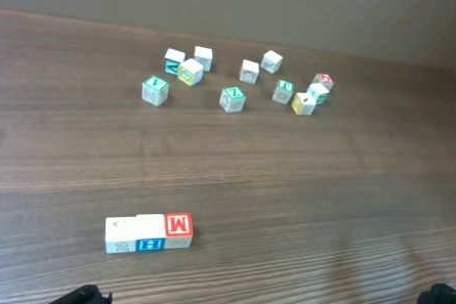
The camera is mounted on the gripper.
Input: I'm about to grab the red-faced cube at column 177, row 220. How wide is it?
Output: 28 millimeters
Input: What distance is the red-faced cube at column 177, row 220 from the camera at?
Output: 381 millimeters
Input: What's the physical length of the red-faced cube at column 177, row 220?
Output: 40 millimeters
